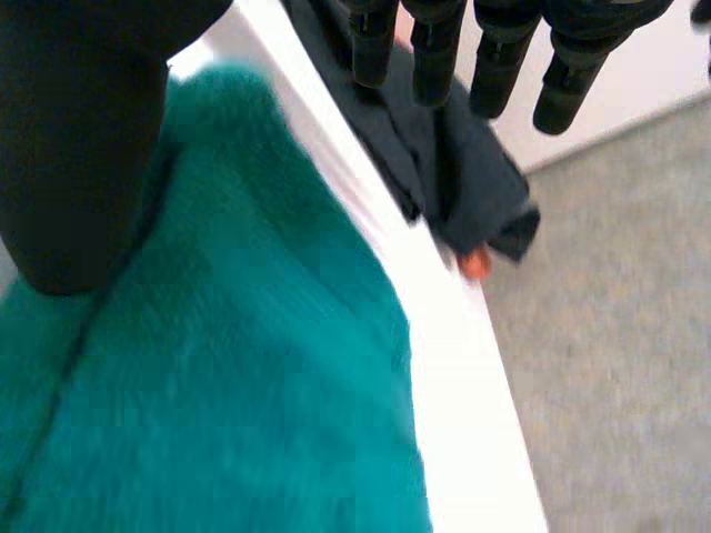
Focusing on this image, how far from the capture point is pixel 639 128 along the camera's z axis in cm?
76.6

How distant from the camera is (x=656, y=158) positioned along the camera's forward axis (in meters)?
0.722

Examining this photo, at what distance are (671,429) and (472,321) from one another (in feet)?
0.879

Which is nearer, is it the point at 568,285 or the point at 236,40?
the point at 236,40

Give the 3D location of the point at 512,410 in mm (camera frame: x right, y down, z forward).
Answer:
(227, 208, 614)

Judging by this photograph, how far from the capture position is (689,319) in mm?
579

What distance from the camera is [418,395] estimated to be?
31.4 centimetres

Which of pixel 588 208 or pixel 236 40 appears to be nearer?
pixel 236 40

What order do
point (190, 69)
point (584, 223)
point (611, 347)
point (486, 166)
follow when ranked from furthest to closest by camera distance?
point (584, 223) > point (611, 347) > point (486, 166) > point (190, 69)

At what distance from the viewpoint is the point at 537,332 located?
680 mm

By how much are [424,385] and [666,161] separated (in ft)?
2.129

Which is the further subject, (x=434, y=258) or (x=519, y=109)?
(x=519, y=109)

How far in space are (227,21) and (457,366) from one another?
0.354 metres

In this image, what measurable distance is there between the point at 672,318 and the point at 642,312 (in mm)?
35

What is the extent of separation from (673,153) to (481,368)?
512mm

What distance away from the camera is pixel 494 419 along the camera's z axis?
50.2 cm

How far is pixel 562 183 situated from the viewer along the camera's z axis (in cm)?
79.5

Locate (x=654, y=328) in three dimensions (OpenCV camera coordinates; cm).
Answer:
(41.7, 9.0, 59.6)

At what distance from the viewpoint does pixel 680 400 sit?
541 millimetres

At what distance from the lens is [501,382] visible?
2.046 feet

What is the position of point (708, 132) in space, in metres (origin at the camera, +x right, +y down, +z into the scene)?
(0.574, -0.210, 0.698)

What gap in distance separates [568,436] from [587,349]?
0.127m

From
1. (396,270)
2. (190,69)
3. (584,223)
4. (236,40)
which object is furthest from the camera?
(584,223)
